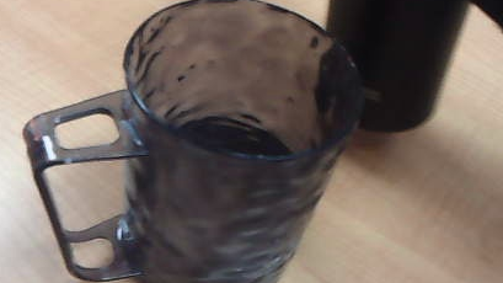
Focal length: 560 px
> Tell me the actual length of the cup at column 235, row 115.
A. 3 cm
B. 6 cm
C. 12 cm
C
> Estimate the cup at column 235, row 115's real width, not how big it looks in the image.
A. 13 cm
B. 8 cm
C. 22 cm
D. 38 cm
B
